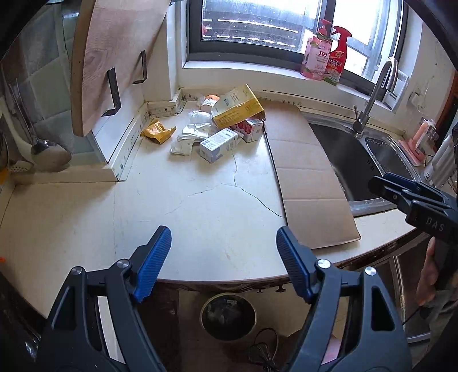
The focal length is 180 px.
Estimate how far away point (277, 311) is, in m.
0.796
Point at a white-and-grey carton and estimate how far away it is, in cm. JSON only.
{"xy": [218, 144], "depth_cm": 36.1}
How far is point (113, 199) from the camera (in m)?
0.300
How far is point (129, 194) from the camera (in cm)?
31.2
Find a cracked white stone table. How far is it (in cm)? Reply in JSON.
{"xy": [200, 206], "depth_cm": 31.0}
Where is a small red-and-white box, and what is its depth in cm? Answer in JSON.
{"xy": [249, 129], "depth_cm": 40.2}
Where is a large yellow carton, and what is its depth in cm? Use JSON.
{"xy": [238, 106], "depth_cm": 39.5}
